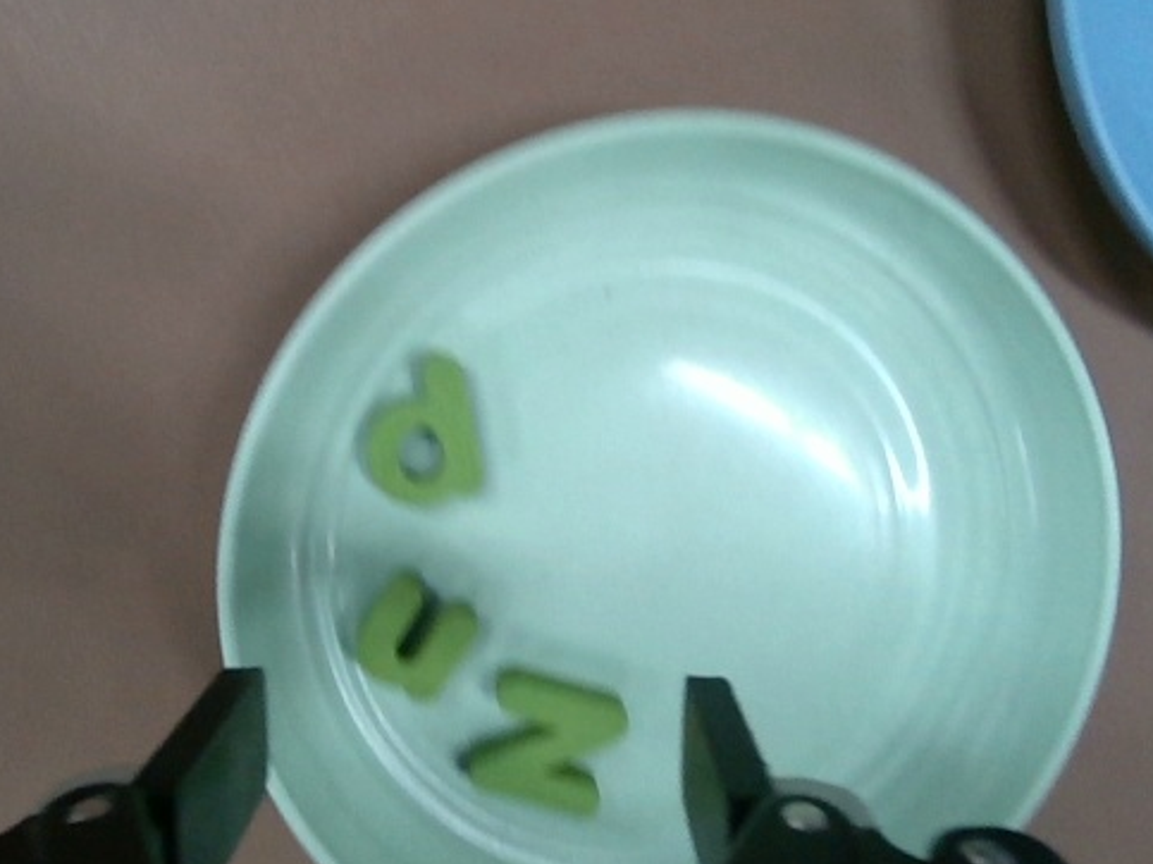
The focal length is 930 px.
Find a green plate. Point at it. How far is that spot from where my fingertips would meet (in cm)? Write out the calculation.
Where the fingertips would meet: at (474, 737), depth ≈ 16.4 cm
Green plate: at (834, 519), depth ≈ 22.4 cm
Ahead = object depth − fingertip depth = 22.4 − 16.4 = 6.0 cm
Right of the fingertips ≈ 8.3 cm
Down from the fingertips ≈ -3.0 cm
Distance = √(ahead² + right² + down²) = √(6.0² + 8.3² + (-3.0)²) = 10.7 cm
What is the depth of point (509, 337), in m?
0.210
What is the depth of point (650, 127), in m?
0.187
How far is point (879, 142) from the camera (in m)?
0.219
